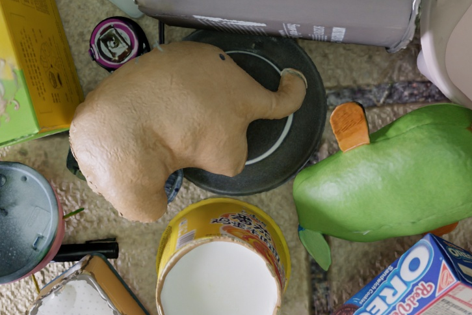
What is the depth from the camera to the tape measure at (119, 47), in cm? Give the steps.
Edge pixels: (90, 56), (141, 27)
Real size across the line of sight ~ 5.8 cm
Apparent size = sqrt((141 - 90)**2 + (56 - 27)**2) = 59 px
Focal length ~ 600 px
Depth = focal length * real size / apparent size = 600 * 5.8 / 59 = 59.0 cm
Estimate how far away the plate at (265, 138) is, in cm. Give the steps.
Edge pixels: (244, 33), (244, 196)
Real size across the line of sight ~ 16.2 cm
Apparent size = 196 - 33 = 163 px
Depth = focal length * real size / apparent size = 600 * 16.2 / 163 = 59.6 cm
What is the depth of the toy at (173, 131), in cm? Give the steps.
Edge pixels: (92, 191), (301, 73)
Real size across the line of sight ~ 22.1 cm
Apparent size = sqrt((301 - 92)**2 + (191 - 73)**2) = 240 px
Depth = focal length * real size / apparent size = 600 * 22.1 / 240 = 55.2 cm
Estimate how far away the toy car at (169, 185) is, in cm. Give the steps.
Edge pixels: (66, 166), (180, 188)
Real size across the line of sight ~ 11.8 cm
Apparent size = sqrt((180 - 66)**2 + (188 - 166)**2) = 116 px
Depth = focal length * real size / apparent size = 600 * 11.8 / 116 = 61.0 cm
